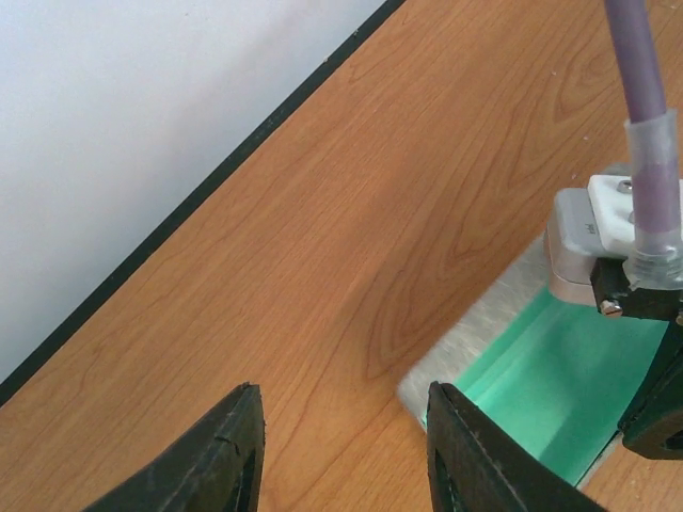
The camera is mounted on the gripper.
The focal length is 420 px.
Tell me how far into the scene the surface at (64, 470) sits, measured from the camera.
0.272 m

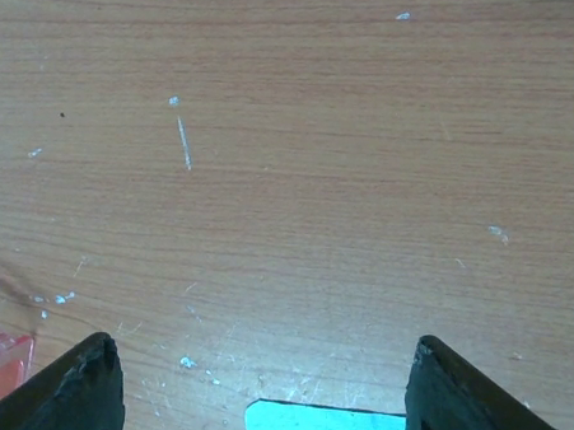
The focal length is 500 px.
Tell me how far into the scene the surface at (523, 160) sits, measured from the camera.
0.175 m

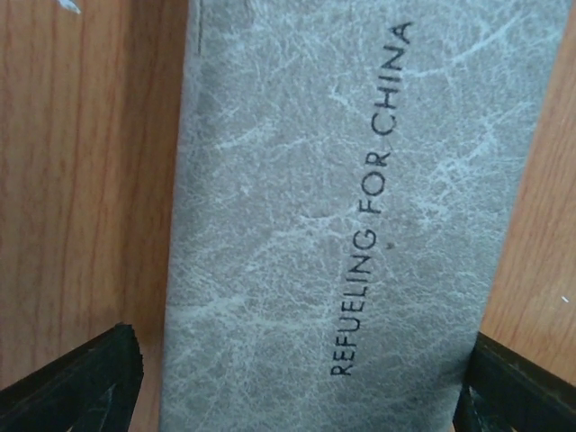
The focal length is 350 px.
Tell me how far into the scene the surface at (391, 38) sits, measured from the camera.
0.057 m

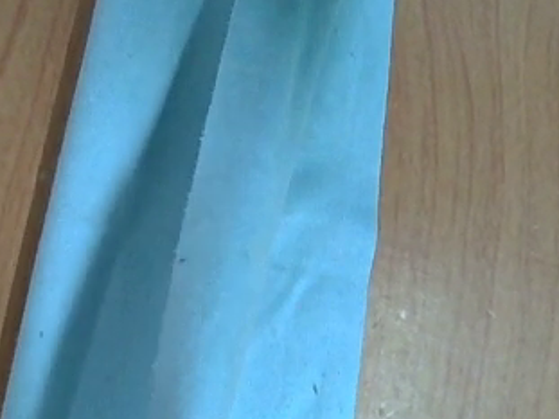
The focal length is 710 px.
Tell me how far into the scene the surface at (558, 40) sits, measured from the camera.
0.179 m

